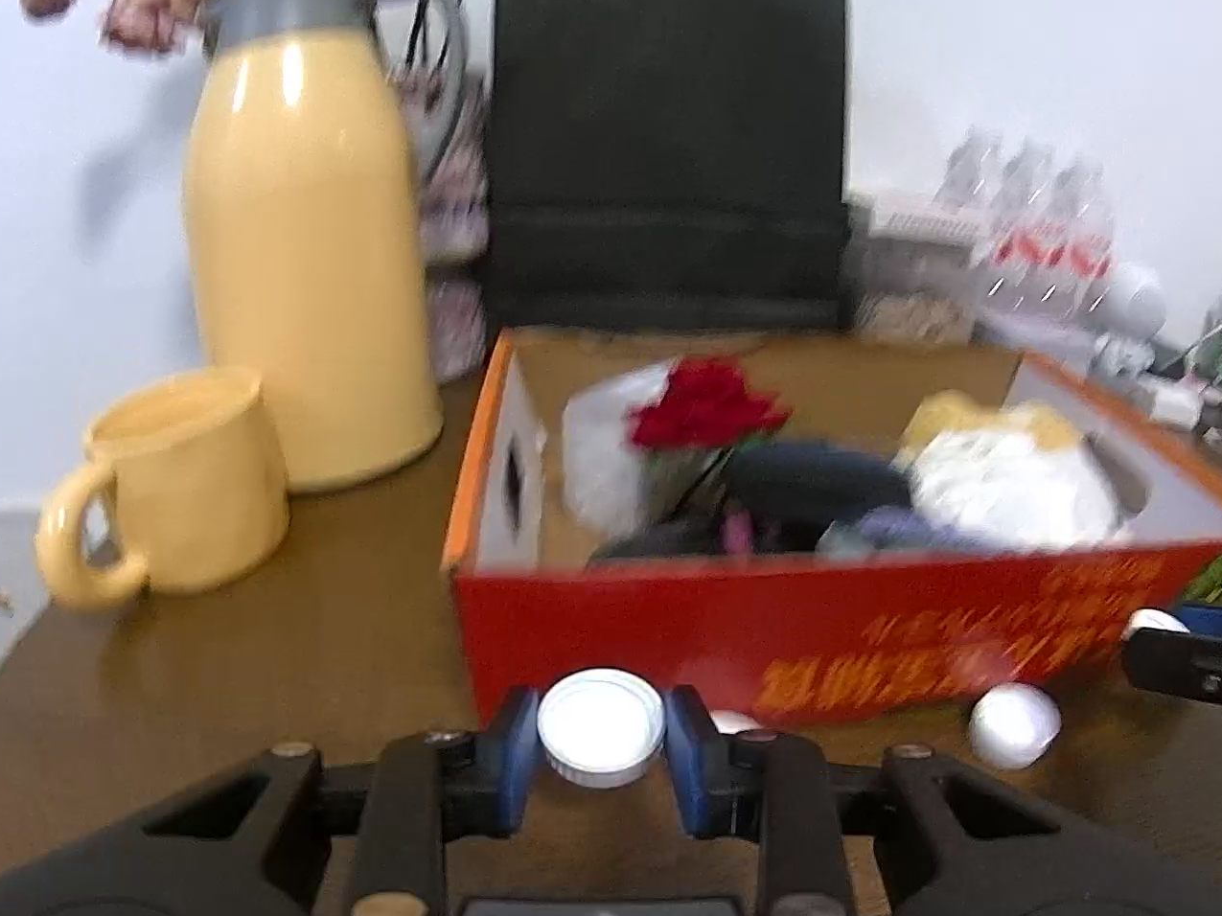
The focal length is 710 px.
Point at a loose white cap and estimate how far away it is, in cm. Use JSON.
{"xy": [1015, 726], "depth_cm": 20.5}
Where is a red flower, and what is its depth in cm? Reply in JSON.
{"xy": [711, 405], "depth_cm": 25.4}
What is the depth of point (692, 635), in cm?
19.6
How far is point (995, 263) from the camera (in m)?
0.530
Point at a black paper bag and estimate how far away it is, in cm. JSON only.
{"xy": [668, 132], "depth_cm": 43.8}
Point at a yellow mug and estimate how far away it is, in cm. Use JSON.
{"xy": [170, 487], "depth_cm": 26.9}
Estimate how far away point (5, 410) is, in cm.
63.0
